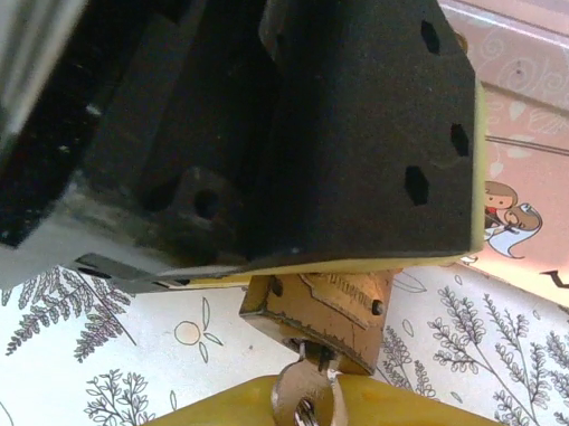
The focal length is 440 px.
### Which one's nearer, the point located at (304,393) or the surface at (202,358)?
point located at (304,393)

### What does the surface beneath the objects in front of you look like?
It is a white surface printed with dark line drawings of leaves and sprigs.

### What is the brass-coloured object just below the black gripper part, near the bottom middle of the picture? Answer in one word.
Padlock

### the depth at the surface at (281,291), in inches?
2.8

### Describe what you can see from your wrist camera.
A large black gripper part fills the upper left and middle of the view. Below it is a brass padlock with a key in it, and there is something yellow at the bottom edge. A pink item with a cartoon bride and groom is on the right, and the white surface underneath is printed with plants.

